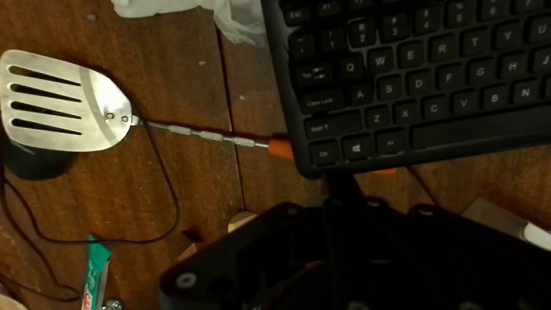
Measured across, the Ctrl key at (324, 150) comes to 2.0 cm.
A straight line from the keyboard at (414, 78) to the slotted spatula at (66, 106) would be 25.9 cm long.
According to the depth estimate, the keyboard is 20.6 cm from the camera.
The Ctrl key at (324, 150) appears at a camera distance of 23.1 cm.
